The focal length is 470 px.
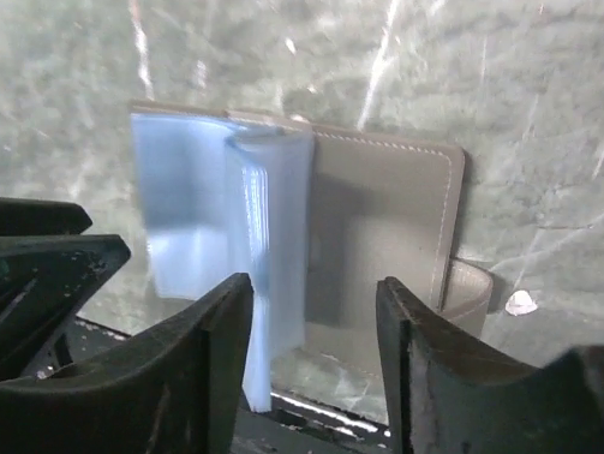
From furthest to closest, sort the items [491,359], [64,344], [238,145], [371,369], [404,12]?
[64,344] → [371,369] → [238,145] → [404,12] → [491,359]

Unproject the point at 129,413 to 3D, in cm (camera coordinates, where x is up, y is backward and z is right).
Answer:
(-2.4, -6.2, -2.2)

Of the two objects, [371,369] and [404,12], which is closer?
[404,12]

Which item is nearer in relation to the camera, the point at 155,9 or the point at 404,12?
the point at 404,12

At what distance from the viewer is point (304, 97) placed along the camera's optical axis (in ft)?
0.597

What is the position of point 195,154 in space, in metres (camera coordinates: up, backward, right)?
(0.031, -0.207, -0.046)

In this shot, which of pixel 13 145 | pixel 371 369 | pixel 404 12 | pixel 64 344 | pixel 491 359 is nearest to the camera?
pixel 491 359

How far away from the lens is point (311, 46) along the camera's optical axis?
0.569 feet

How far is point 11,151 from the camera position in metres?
0.319

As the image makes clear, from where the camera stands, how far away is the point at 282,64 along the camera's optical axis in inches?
7.19

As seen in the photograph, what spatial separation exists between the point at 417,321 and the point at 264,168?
0.291 ft

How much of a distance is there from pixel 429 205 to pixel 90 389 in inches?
5.07

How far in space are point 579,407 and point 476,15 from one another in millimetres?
133

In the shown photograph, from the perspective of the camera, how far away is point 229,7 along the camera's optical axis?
188 mm

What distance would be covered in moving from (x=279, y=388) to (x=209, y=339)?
15.5 cm

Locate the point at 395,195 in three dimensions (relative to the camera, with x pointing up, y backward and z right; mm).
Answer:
(12, -170, 34)

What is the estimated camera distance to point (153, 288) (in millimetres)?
278

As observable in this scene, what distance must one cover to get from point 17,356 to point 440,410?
150 millimetres

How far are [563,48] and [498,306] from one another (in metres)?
0.086

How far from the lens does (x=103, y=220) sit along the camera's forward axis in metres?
0.284

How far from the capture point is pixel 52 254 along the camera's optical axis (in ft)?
0.551

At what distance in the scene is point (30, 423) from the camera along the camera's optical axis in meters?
0.047
